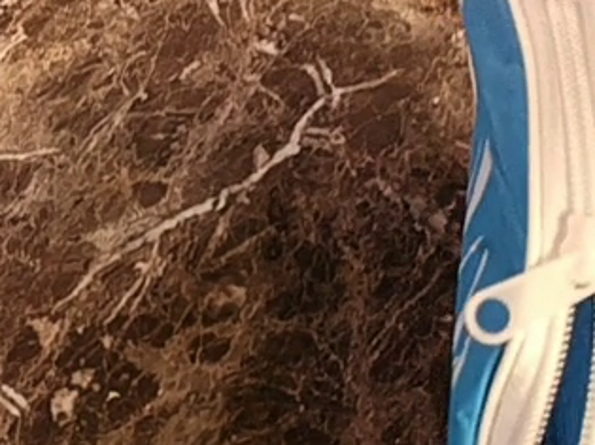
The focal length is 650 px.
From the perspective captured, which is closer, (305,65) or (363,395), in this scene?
(363,395)

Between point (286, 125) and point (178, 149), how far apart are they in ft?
0.19

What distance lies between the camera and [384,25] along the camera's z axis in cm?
38.5

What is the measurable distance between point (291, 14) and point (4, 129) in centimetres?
17.9

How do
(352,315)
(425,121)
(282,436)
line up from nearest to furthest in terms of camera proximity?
(282,436) < (352,315) < (425,121)

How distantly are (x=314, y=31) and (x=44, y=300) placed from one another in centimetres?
21.7

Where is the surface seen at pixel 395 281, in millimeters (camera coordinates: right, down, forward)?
(48, 28, 311)

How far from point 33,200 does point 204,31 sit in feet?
0.46

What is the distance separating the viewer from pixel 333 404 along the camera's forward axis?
0.920 ft

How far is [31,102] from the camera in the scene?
1.087 ft

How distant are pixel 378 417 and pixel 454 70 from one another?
20.9cm

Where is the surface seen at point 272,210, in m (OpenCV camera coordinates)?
(-0.012, -0.006, 0.319)

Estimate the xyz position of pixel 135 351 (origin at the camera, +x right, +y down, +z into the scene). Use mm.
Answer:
(-72, 58, 279)

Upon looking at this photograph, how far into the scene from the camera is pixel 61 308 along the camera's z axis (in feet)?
0.93

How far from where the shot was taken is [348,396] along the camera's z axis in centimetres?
28.3

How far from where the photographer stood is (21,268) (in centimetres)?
28.9

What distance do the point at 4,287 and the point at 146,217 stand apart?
7.7cm

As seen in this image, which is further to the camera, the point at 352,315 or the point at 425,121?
the point at 425,121

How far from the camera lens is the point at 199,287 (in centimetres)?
29.7

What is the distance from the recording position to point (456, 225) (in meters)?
0.33

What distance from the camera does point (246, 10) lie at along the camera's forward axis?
1.237 ft

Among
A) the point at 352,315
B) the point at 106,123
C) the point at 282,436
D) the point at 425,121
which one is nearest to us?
the point at 282,436

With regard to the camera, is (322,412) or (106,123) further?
(106,123)
